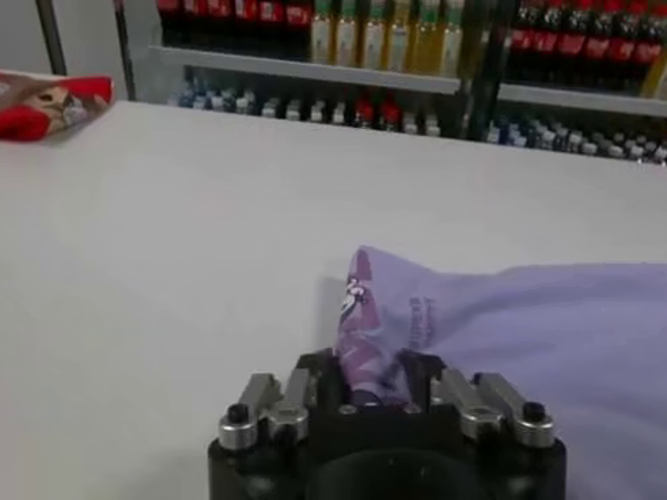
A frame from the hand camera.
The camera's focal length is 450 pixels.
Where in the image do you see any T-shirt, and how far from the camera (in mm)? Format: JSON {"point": [588, 353], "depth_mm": 247}
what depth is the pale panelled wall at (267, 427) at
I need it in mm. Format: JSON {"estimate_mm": null}
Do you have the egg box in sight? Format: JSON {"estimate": false}
